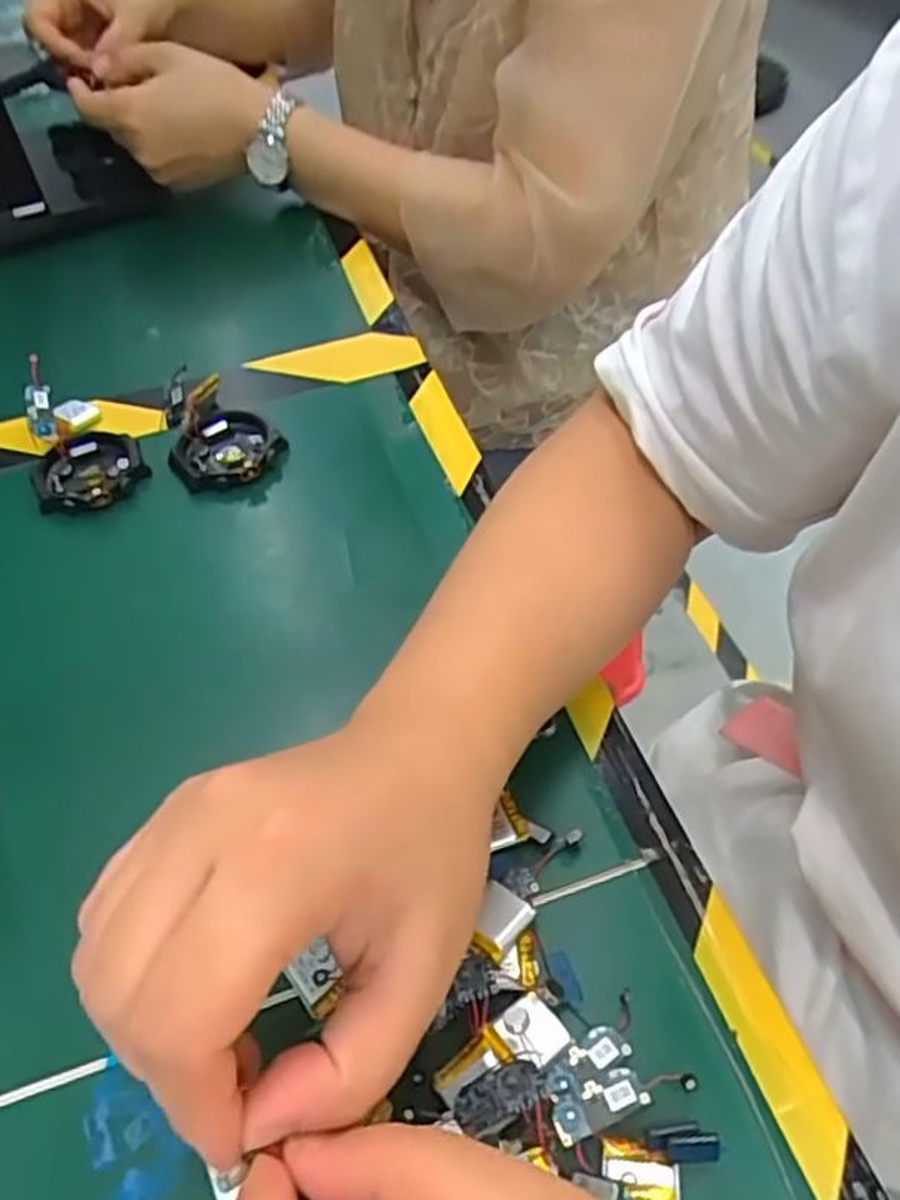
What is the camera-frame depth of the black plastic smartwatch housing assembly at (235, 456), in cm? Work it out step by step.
Edge pixels: (169, 451), (286, 451)
Physical size across the view ≈ 5.9 cm
Size in pixels = 286 − 169 = 117 px
Focal length ≈ 840 px
Depth = focal length × physical size / size in pixels = 840 × 5.9 / 117 = 42.4 cm
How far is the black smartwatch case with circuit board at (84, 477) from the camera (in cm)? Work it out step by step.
Edge pixels: (33, 470), (151, 471)
Physical size across the view ≈ 5.9 cm
Size in pixels = √((151 − 33)² + (471 − 470)²) = 118 px
Depth = focal length × physical size / size in pixels = 840 × 5.9 / 118 = 42.0 cm
